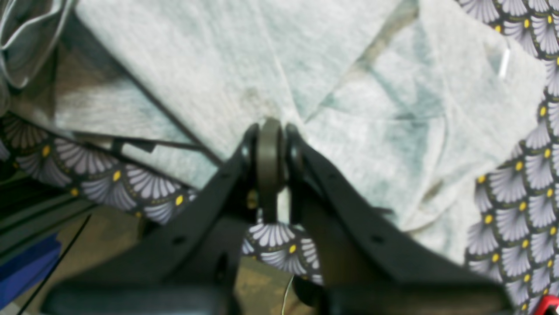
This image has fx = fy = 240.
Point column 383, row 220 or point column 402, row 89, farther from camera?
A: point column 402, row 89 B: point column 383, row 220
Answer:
A: point column 402, row 89
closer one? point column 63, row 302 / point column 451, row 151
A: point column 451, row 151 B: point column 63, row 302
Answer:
B: point column 63, row 302
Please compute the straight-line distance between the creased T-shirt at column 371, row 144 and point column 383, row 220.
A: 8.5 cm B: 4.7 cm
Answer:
A: 8.5 cm
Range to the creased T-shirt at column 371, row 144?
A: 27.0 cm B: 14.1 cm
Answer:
B: 14.1 cm
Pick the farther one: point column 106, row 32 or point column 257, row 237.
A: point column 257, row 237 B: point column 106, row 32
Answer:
A: point column 257, row 237
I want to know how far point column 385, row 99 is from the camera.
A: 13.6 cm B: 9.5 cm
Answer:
A: 13.6 cm
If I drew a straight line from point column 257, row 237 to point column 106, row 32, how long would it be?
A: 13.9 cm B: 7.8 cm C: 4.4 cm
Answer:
A: 13.9 cm
